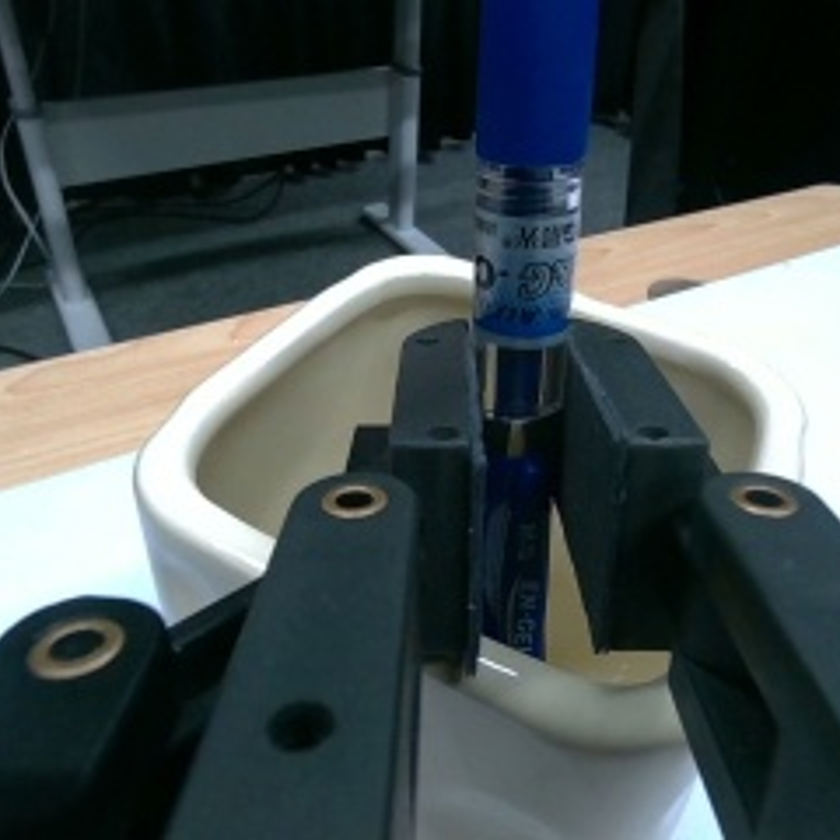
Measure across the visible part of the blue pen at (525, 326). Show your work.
Physical size ≈ 1.0 cm
Endpoints: (472, 325), (563, 328)
Apparent size = √((563 − 472)² + (328 − 325)²) = 91 px
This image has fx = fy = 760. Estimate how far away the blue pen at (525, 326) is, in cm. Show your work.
Distance from the camera = focal length × physical size / apparent size = 760 × 1.0 / 91 = 8.4 cm
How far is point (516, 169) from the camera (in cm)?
7.6
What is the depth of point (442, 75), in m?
2.163
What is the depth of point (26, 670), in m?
0.053
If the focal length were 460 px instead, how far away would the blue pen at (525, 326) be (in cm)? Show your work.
Distance from the camera = focal length × physical size / apparent size = 460 × 1.0 / 91 = 5.1 cm
